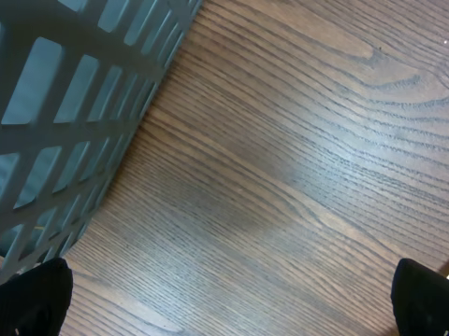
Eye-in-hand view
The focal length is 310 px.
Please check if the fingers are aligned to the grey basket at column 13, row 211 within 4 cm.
no
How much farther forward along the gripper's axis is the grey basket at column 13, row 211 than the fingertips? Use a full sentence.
The forward offset of the grey basket at column 13, row 211 from the gripper's fingertips along the gripper's pointing direction is 24 mm.
